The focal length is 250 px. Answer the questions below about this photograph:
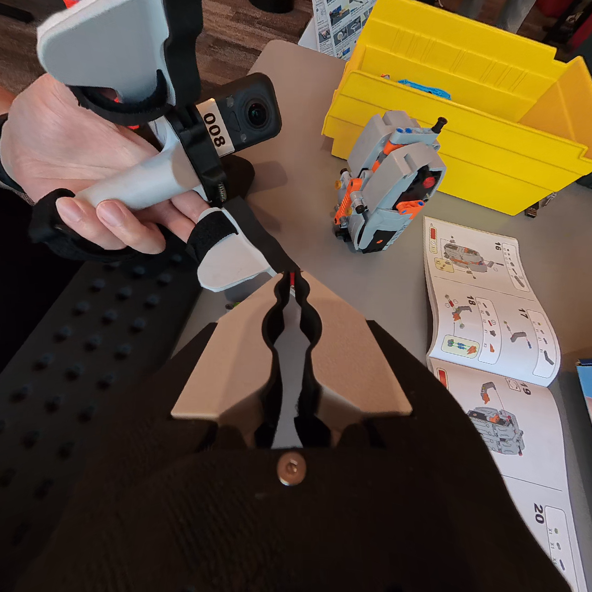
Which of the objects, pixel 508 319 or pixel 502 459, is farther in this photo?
pixel 508 319

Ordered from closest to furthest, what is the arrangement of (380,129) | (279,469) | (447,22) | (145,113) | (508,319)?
1. (279,469)
2. (145,113)
3. (380,129)
4. (508,319)
5. (447,22)

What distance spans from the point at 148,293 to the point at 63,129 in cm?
11.4

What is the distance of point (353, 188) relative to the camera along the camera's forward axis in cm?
21.5

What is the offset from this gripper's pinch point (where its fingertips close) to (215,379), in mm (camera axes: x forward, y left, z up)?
(-80, 22, -38)

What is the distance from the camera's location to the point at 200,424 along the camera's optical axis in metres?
0.062

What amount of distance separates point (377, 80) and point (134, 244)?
0.880 feet

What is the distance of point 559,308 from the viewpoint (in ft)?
0.942

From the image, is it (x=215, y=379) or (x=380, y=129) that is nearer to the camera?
(x=215, y=379)

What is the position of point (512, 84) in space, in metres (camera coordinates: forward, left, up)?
(0.362, -0.315, 0.307)

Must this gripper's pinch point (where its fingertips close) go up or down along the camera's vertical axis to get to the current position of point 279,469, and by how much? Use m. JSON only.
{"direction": "down", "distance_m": 0.049}

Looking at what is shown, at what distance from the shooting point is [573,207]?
365mm

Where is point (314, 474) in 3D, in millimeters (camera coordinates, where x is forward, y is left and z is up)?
(49, -4, -35)

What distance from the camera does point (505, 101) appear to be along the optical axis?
377 millimetres

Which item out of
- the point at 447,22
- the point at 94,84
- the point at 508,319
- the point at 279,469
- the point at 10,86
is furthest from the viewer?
the point at 10,86

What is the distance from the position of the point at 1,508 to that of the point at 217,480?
20.4 cm

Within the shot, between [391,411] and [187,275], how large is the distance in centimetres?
20.3

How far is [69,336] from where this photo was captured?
18.6 cm

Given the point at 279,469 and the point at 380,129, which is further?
the point at 380,129

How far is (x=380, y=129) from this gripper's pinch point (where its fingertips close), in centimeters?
13.7

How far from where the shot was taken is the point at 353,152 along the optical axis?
219mm

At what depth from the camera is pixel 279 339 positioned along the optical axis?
0.753 ft

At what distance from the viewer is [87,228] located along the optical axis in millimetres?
150

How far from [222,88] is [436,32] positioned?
35.5 centimetres

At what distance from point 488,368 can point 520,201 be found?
22.6 centimetres

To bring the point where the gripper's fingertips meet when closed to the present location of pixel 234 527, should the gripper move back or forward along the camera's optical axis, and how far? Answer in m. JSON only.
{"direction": "back", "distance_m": 0.110}

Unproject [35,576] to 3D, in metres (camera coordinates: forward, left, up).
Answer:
(0.041, 0.043, -0.046)
